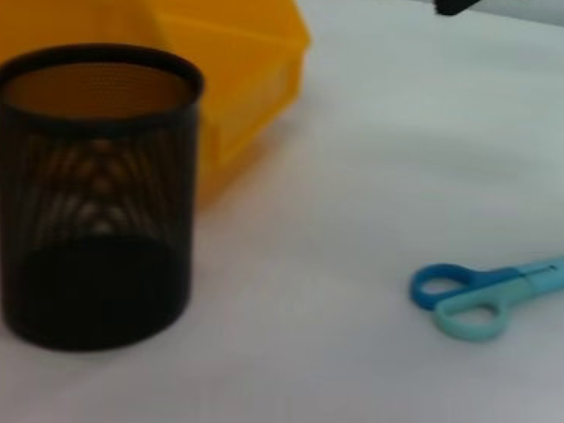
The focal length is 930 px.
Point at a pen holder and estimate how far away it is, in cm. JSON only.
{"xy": [92, 194], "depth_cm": 36.1}
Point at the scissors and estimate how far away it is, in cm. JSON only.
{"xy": [520, 283], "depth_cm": 44.2}
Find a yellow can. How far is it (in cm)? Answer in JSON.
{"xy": [116, 19], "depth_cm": 44.8}
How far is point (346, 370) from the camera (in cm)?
38.3
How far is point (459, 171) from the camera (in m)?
0.560
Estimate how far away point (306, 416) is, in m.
0.356
